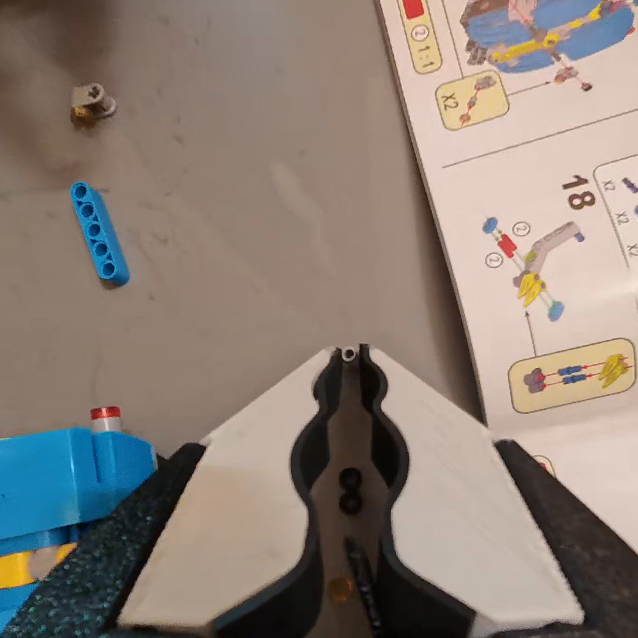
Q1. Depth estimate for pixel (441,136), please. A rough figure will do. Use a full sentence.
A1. Pixel (441,136) appears at a camera distance of 17 centimetres.

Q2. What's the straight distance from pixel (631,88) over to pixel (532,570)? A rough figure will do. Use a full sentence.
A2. The actual distance between pixel (631,88) and pixel (532,570) is close to 16 centimetres.

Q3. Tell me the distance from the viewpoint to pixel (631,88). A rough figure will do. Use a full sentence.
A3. Pixel (631,88) lies at roughly 15 centimetres from the camera.

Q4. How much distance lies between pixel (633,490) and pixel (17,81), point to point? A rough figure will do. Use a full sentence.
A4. Between pixel (633,490) and pixel (17,81), the distance is 27 centimetres.

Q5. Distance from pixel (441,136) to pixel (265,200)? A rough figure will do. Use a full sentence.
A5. The distance from pixel (265,200) to pixel (441,136) is 6 centimetres.

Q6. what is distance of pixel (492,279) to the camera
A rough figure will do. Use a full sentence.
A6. Pixel (492,279) sits 14 centimetres from the camera.

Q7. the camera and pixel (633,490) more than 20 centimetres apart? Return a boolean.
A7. false

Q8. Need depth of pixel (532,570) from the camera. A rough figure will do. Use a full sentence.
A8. The distance between the lens and pixel (532,570) is 6 centimetres.

